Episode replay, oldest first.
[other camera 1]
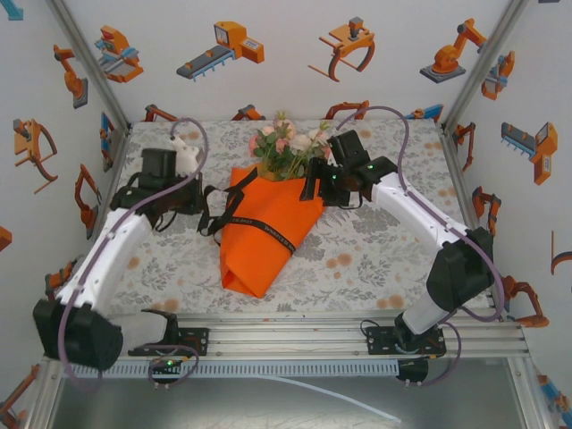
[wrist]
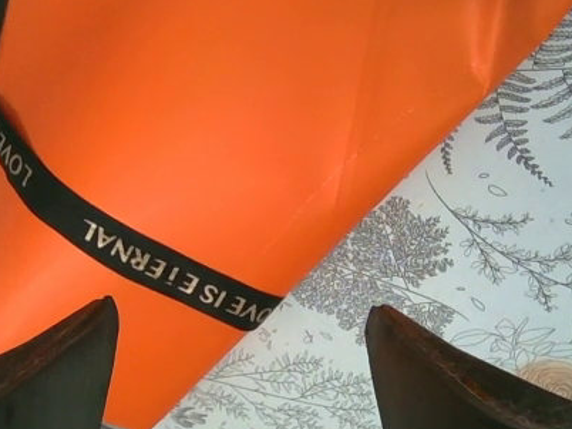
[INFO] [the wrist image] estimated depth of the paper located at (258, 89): 0.246 meters
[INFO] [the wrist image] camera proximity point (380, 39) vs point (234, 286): point (380, 39)
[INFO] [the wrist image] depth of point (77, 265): 0.280 meters
